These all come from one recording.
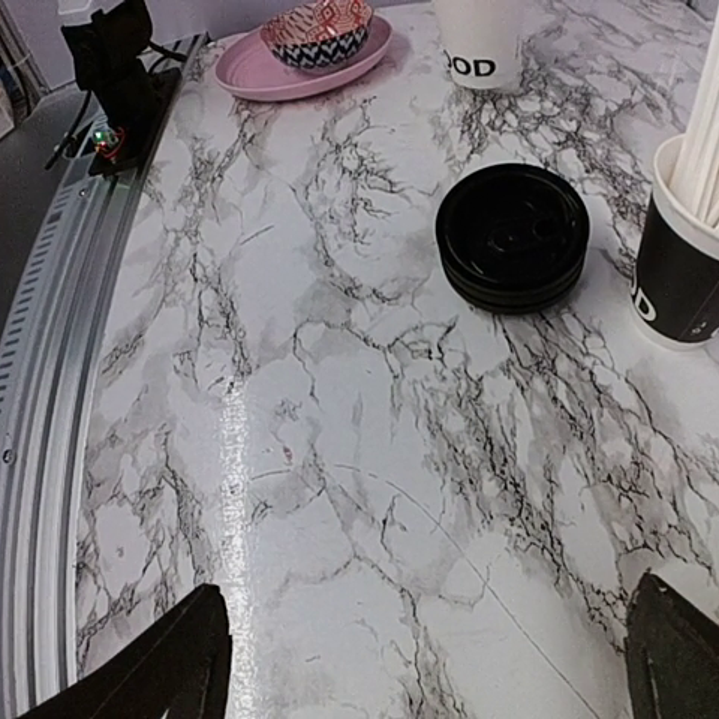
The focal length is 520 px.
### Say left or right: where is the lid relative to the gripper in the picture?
Right.

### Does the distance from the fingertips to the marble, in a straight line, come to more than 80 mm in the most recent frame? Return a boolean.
True

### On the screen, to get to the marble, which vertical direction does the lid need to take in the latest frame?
Down.

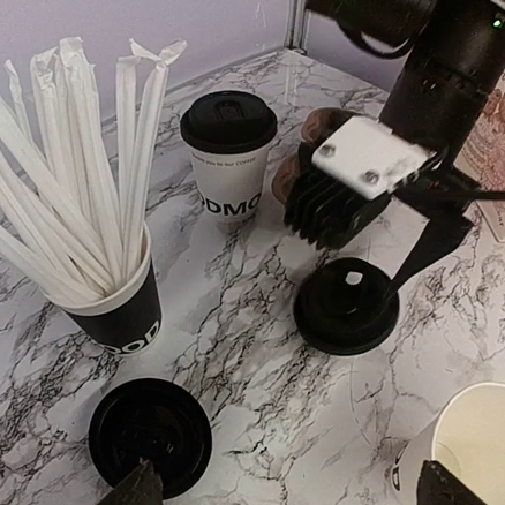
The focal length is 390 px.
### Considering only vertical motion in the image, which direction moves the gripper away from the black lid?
Down.

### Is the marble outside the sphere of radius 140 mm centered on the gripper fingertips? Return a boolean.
True

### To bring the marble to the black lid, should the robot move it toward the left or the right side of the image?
Right.

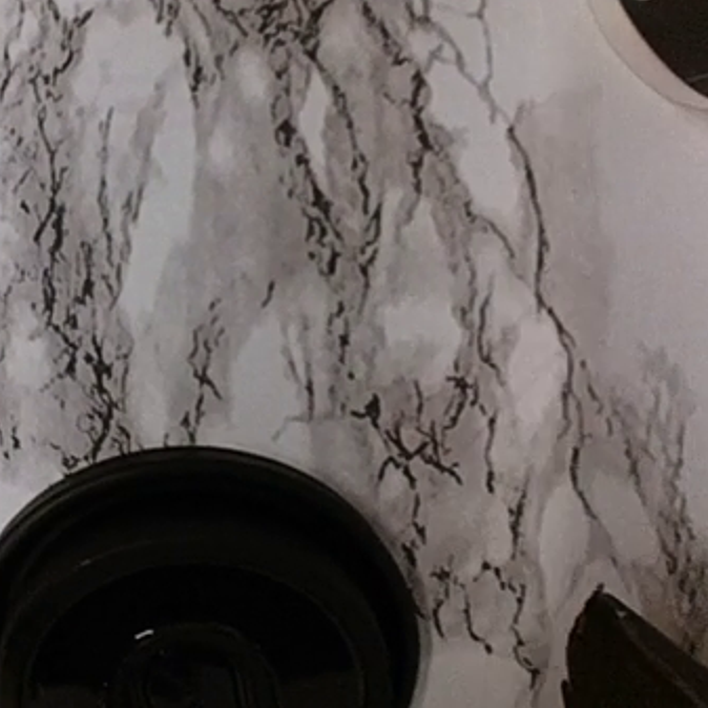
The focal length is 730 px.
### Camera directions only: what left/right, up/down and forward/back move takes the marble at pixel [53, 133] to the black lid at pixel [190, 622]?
26 mm right; 83 mm down; 17 mm back.

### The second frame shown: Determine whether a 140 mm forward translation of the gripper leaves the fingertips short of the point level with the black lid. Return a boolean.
True

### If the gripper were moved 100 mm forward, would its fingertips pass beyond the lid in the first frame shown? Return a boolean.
False

